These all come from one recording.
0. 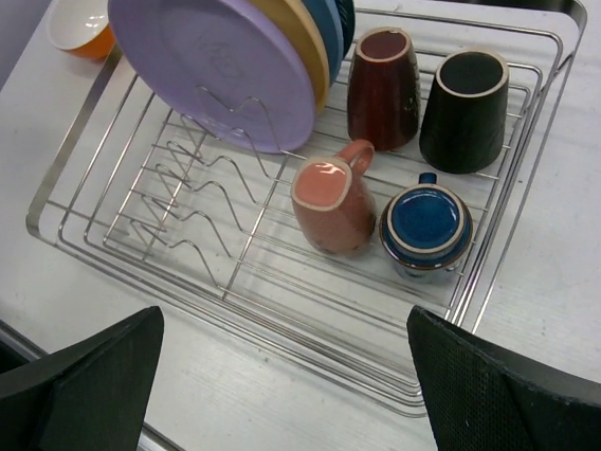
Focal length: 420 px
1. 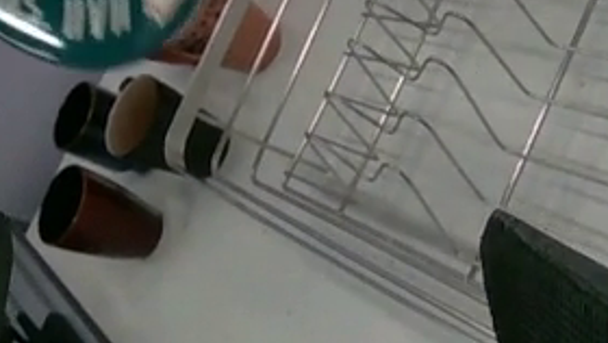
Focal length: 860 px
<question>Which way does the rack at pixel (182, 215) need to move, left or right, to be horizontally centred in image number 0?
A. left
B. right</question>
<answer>B.</answer>
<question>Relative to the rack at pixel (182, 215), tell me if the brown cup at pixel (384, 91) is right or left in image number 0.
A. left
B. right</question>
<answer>B.</answer>
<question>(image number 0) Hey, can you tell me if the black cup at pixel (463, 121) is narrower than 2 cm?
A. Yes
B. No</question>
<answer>B.</answer>
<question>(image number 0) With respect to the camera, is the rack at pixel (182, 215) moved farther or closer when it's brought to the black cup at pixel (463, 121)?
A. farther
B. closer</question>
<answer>B.</answer>
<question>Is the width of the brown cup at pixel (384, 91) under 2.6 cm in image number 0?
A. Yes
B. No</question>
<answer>B.</answer>
